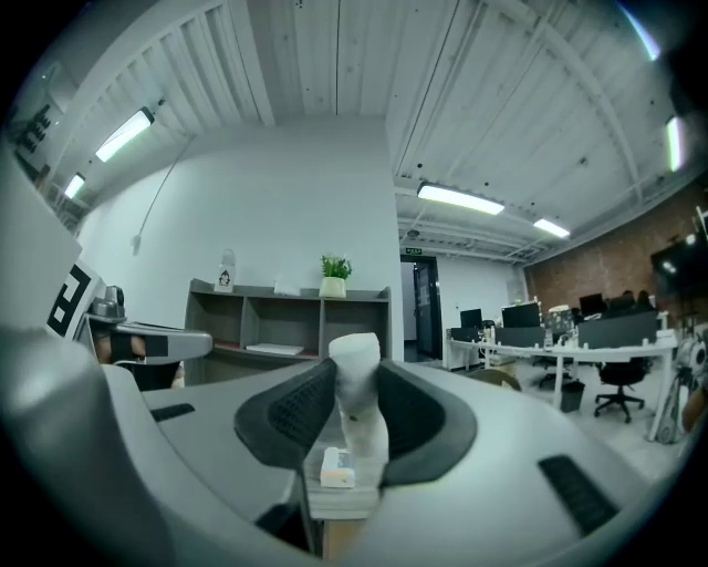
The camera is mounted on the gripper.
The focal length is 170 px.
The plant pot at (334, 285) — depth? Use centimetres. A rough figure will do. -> That's 60 centimetres.
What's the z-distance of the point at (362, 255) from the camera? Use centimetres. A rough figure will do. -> That's 76 centimetres.
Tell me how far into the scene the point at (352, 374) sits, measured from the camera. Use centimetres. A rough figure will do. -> About 10 centimetres from the camera.
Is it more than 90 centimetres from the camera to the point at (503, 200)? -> yep
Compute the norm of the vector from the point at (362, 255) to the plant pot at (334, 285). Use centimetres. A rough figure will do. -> The distance is about 24 centimetres.
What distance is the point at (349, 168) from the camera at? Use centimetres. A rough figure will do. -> I'd say 88 centimetres.
